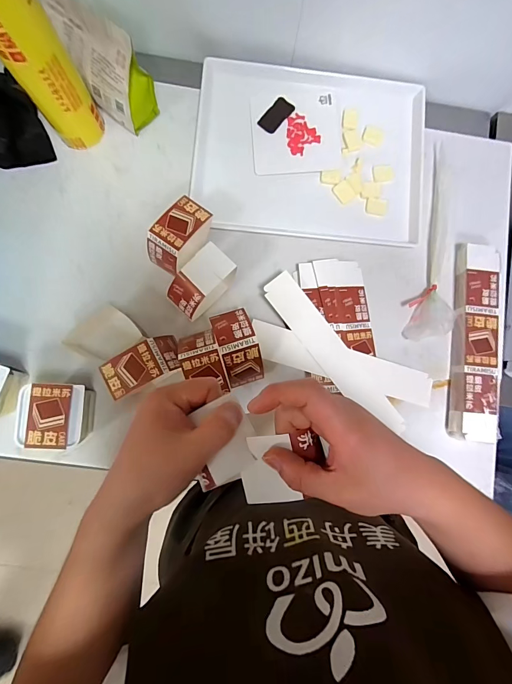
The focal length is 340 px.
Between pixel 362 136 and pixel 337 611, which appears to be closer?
pixel 337 611

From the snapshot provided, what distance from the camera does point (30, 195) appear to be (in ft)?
2.037

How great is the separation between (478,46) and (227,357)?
74.1 centimetres

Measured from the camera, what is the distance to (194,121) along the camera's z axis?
649 mm

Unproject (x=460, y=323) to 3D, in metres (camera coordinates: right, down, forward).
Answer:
(0.368, -0.032, 0.615)

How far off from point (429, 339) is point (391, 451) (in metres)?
0.451

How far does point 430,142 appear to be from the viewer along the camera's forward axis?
26.27 inches

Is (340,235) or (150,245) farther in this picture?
(340,235)

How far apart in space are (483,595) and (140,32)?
3.069 ft

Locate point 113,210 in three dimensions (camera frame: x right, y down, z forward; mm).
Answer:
(-261, -240, 626)

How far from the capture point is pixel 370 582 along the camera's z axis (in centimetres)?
27.3

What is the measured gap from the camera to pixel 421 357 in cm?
63.1

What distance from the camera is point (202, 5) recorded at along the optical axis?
60.0cm

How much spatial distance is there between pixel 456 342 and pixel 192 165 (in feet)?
1.925

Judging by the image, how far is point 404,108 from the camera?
0.670 metres

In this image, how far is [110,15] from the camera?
610 mm

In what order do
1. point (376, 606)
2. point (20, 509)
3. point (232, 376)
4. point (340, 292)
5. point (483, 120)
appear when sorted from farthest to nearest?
point (20, 509) > point (483, 120) > point (340, 292) > point (232, 376) > point (376, 606)

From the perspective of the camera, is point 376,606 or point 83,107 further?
point 83,107

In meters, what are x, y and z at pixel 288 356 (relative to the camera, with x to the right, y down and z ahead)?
(0.056, 0.025, 0.593)

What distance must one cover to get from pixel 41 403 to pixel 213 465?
1.217 ft

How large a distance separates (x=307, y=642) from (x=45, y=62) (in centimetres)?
71.9

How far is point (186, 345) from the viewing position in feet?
1.766

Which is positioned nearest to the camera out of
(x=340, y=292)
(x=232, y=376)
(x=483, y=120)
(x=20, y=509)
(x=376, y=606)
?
(x=376, y=606)
